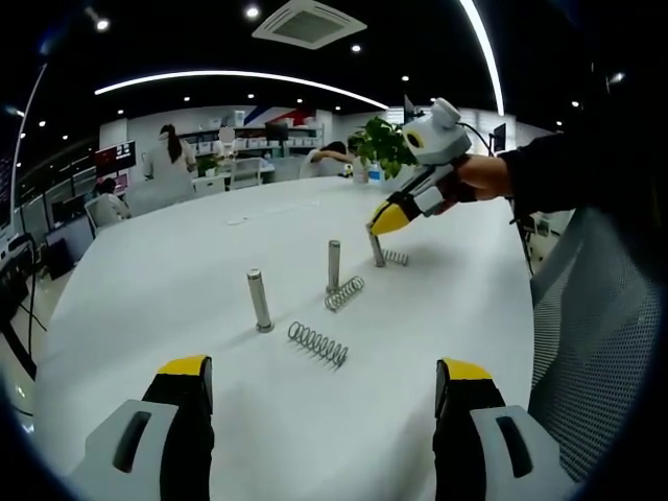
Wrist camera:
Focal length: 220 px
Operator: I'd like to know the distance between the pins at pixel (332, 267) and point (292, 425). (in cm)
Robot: Around 15.4 centimeters
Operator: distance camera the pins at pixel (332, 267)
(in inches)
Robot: Around 8.9 inches
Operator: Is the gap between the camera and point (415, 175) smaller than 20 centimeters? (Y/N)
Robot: N
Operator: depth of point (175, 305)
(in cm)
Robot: Around 20.9 centimeters
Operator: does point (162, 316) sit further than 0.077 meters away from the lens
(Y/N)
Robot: Y
